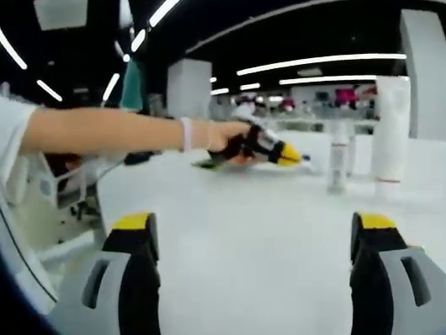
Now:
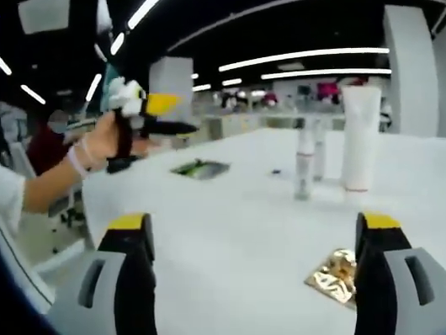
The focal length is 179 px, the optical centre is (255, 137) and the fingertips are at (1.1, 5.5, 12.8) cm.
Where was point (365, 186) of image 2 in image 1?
[398, 177]
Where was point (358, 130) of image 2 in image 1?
[390, 121]
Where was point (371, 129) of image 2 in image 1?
[403, 120]
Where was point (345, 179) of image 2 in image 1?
[376, 173]
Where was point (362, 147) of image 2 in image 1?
[395, 140]
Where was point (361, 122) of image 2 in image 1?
[394, 112]
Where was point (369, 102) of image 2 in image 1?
[401, 89]
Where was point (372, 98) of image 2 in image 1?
[404, 86]
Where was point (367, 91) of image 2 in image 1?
[399, 78]
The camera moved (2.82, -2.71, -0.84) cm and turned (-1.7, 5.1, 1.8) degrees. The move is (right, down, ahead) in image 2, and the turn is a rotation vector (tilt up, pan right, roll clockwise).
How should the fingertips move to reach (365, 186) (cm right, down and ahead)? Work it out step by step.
In image 1: (398, 177)
Lens distortion: large, but it has little effect on this depth
Without the rotation = (398, 177) rotated by (1.7, -5.1, -1.8) degrees = (374, 165)
Disparity in y = 165 - 186 = -21 px
Pixels from centre = 165 - 137 = 28 px
Depth = (focal length · move down - pixels from centre · move ahead) / disparity = (179 · (-2.71) - 28 · (-0.84)) / (-21) = (-485.09 - (-23.52)) / (-21) = -461.57 / (-21) = 22.0 cm
Right of the camera ≈ 16.2 cm
Down from the camera ≈ 7.2 cm
From the fingertips = (right, down, depth) - fingertips = (16.2, 7.2, 22.0) - (1.1, 5.5, 12.8) = (15.1, 1.7, 9.2) cm
Between the fingers? no
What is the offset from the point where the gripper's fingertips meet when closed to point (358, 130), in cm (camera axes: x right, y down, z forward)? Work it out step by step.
In image 1: (390, 121)
Lens distortion: too large to triangulate
Depth by eye ≈ 22.1 cm
Right of the camera ≈ 14.3 cm
Down from the camera ≈ -1.1 cm
From the fingertips = (right, down, depth) - fingertips = (14.3, -1.1, 22.1) - (1.1, 5.5, 12.8) = (13.2, -6.6, 9.3) cm
Between the fingers? no
